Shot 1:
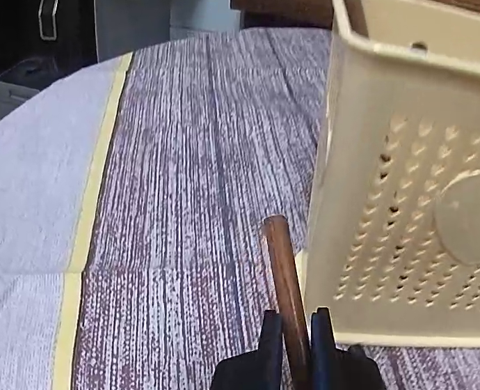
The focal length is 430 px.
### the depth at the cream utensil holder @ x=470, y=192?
5.1 inches

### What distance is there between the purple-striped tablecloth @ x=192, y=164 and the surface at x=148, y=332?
5.4 inches

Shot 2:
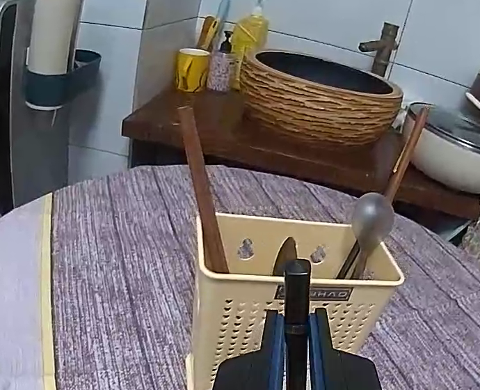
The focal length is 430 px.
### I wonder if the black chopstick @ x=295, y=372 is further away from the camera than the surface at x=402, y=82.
No

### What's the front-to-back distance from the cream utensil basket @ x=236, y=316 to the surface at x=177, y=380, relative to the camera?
3.0 inches

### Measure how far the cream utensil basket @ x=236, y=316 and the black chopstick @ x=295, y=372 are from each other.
6.4 inches

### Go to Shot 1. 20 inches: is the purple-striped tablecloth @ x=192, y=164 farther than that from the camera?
No

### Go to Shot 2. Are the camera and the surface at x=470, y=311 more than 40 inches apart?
No

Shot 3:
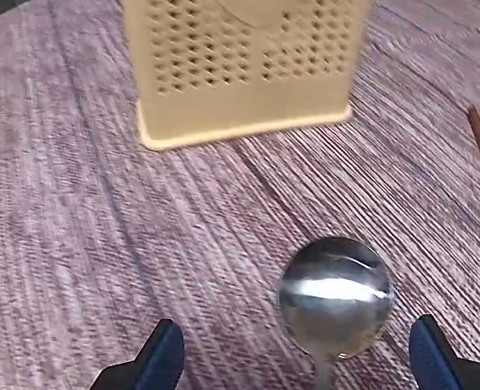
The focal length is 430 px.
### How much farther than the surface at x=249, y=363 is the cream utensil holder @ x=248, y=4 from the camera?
1.5 inches

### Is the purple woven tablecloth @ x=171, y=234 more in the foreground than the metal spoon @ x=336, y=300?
No

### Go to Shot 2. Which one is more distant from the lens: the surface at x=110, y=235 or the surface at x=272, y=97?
The surface at x=272, y=97

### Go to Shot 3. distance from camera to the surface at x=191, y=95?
9.0 inches

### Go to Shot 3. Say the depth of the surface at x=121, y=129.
10.2 inches

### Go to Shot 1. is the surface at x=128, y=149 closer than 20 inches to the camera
Yes

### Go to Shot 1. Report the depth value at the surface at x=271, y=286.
9.1 inches

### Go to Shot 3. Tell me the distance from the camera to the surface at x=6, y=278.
7.1 inches

